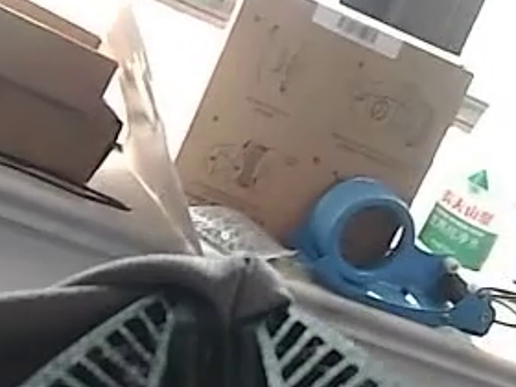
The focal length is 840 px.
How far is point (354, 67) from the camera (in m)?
0.777
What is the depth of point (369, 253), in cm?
79.0
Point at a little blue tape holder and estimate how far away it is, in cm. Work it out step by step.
Pixel: (402, 284)
Opposite edges: (322, 197), (433, 326)
Apparent size = √((433 − 322)² + (326 − 197)²) = 170 px
Actual size ≈ 14.9 cm
Depth = focal length × actual size ÷ apparent size = 840 × 14.9 ÷ 170 = 73.6 cm
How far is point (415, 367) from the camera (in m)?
0.727
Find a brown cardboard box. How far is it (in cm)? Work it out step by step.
Pixel: (321, 96)
Opposite edges: (212, 79), (424, 172)
Apparent size = √((424 − 212)² + (172 − 79)²) = 232 px
Actual size ≈ 22.2 cm
Depth = focal length × actual size ÷ apparent size = 840 × 22.2 ÷ 232 = 80.4 cm
